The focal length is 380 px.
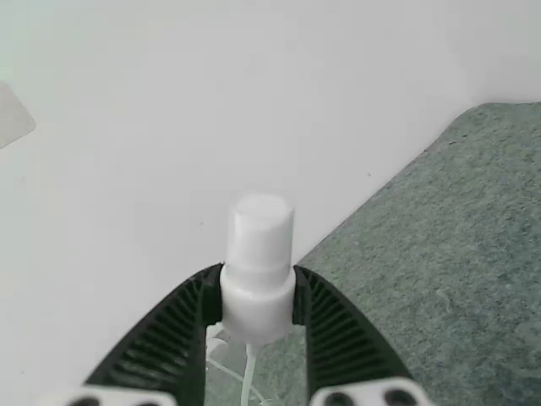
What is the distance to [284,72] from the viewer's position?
1.158ft

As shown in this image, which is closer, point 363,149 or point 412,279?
point 412,279

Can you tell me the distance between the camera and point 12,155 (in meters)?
0.327

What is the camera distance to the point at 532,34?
0.361m

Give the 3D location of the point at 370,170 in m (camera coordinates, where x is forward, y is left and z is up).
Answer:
(0.398, -0.107, 0.031)

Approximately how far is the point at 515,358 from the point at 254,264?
0.548 feet

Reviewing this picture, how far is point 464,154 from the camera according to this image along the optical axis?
34.0cm

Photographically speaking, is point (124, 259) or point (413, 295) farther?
point (124, 259)

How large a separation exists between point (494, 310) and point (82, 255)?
339 mm

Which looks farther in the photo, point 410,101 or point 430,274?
point 410,101

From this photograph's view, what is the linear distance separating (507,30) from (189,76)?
0.995ft

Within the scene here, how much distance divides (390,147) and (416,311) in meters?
0.189

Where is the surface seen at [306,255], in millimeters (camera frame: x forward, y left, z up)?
(405, -41, -58)

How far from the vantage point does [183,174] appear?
363mm

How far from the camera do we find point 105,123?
13.19 inches

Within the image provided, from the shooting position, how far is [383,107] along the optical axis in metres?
0.380

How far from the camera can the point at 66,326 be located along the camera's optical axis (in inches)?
15.14

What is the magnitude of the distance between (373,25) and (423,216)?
181 millimetres

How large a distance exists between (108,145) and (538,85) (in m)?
0.410

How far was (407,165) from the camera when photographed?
39.4 centimetres

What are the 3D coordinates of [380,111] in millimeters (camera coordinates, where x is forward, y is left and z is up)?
(380, -112, 89)
